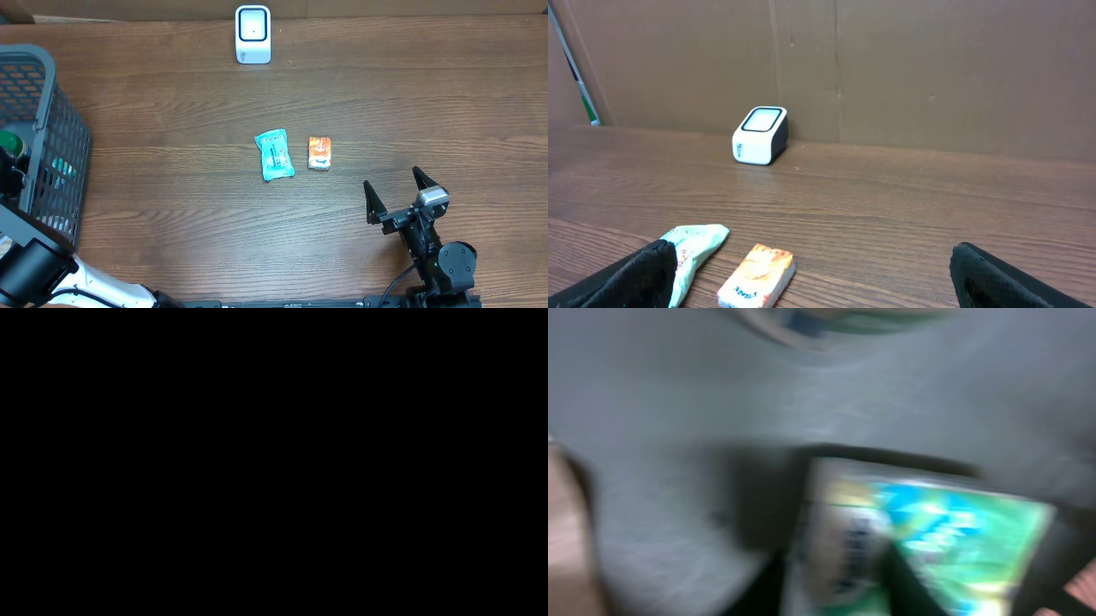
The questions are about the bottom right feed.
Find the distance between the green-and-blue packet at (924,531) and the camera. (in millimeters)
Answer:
About 91 mm.
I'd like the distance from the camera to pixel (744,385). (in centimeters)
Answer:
Looks like 9.1 cm.
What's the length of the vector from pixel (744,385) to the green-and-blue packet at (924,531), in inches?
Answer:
approx 3.0 in
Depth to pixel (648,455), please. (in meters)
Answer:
I'd estimate 0.090 m.
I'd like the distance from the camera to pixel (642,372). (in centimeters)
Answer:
Somewhere near 8.4 cm.
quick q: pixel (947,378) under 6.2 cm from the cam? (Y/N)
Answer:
N
